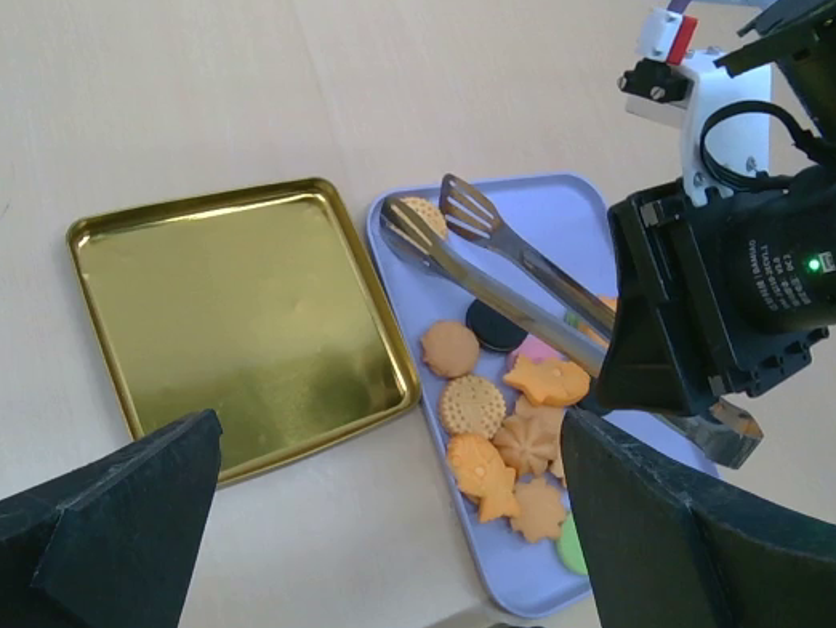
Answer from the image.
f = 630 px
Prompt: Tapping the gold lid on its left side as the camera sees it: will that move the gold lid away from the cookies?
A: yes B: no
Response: B

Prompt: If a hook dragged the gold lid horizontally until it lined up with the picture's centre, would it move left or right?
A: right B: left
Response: A

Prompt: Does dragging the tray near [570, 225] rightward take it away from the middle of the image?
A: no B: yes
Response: B

